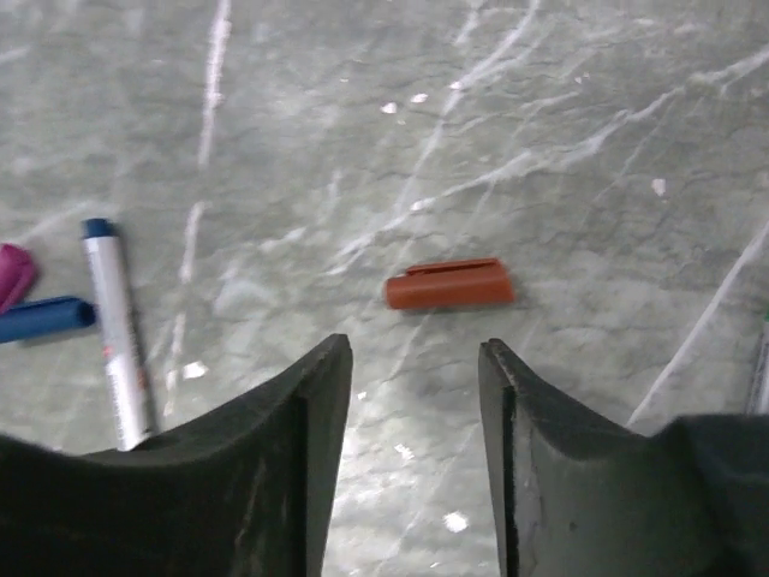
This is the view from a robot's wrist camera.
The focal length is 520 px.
Check which is nearer my gripper tips — the white pen seen at (126, 375) or the magenta pen cap seen at (3, 285).
1) the magenta pen cap 2) the white pen
2)
You're trying to reach the small blue pen cap seen at (97, 227). Move left or right?
1) right 2) left
2)
Project the fingertip-to-small blue pen cap seen at (97, 227) vector onto the approach axis: how long is it?
1) 3cm 2) 6cm
2)
